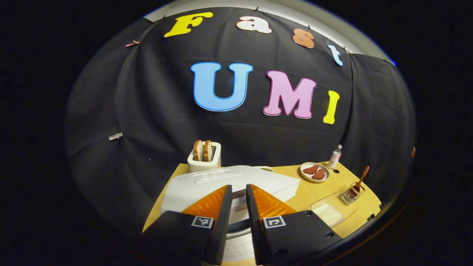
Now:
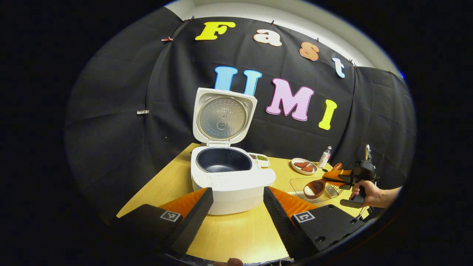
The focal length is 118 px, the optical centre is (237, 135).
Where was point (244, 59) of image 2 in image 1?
[227, 51]
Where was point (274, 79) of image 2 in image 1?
[269, 72]
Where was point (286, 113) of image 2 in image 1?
[287, 113]
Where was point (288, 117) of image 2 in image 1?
[290, 116]
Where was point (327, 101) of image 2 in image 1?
[330, 92]
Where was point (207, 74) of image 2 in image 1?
[182, 75]
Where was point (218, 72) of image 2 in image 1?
[196, 70]
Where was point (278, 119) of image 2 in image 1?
[278, 121]
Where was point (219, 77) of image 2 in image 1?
[197, 77]
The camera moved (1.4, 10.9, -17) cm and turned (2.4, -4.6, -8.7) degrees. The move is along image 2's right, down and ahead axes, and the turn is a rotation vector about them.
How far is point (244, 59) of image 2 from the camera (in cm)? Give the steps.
Match in image 1: (227, 51)
Lens distortion: too large to triangulate
Depth: about 66.7 cm
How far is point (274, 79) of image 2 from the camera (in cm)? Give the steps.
Match in image 1: (269, 72)
Lens distortion: too large to triangulate
Depth: about 71.6 cm
